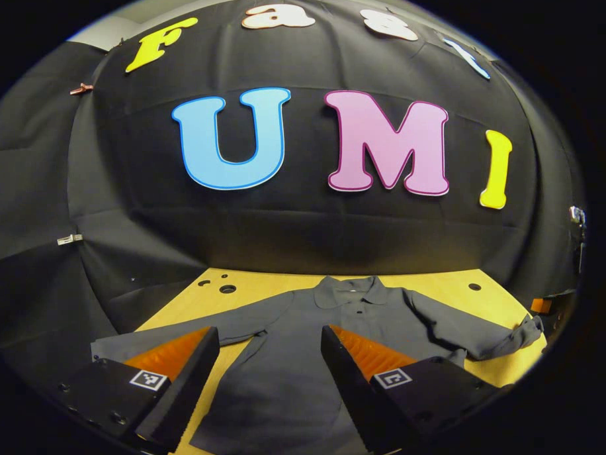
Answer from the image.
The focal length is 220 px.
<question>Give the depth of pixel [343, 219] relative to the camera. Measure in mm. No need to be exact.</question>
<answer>~581 mm</answer>
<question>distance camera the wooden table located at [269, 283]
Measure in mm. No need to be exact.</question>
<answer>~674 mm</answer>
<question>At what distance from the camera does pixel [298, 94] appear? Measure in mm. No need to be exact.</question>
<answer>~446 mm</answer>
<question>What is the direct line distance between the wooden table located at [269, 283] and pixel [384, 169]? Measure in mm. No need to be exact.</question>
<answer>~526 mm</answer>
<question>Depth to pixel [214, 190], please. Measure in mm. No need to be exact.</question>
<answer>~559 mm</answer>
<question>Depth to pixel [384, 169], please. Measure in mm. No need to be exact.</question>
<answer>~507 mm</answer>
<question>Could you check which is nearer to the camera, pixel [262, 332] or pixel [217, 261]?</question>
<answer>Pixel [262, 332]</answer>
